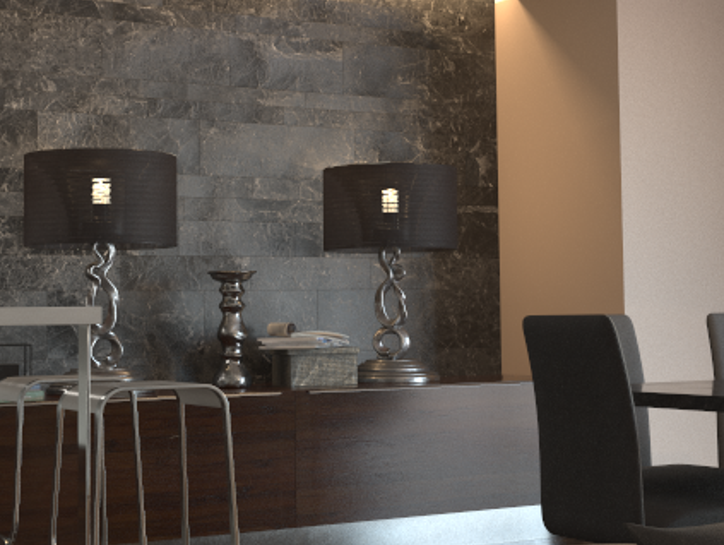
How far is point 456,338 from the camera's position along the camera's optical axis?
716 cm

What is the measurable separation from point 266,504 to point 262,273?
1.20 metres

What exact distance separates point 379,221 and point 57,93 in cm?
143

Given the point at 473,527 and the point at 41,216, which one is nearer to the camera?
the point at 41,216

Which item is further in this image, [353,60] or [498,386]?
[353,60]

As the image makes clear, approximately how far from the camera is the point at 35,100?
6.25 metres

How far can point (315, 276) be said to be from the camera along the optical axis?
682 cm

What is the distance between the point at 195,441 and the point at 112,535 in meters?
0.46

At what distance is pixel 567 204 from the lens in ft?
22.3

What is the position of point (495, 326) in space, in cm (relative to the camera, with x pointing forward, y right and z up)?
(727, 65, -26)

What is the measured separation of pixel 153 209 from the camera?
5.84 metres

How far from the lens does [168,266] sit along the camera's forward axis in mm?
6495

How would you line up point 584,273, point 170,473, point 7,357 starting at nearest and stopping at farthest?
point 170,473 < point 7,357 < point 584,273

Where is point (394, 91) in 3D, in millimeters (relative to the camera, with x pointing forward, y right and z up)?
(7049, 156, 850)

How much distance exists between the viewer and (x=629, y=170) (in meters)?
6.48

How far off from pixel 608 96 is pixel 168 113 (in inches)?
75.3

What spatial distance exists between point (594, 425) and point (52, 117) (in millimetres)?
3356

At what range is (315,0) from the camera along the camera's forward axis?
22.5 ft

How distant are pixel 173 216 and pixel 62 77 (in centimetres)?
84

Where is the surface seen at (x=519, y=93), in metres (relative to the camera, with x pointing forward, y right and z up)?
(7.14, 0.76, 0.86)

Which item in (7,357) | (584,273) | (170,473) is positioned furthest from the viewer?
(584,273)

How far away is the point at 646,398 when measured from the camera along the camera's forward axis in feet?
12.9

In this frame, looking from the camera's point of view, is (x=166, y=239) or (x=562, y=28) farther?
(x=562, y=28)
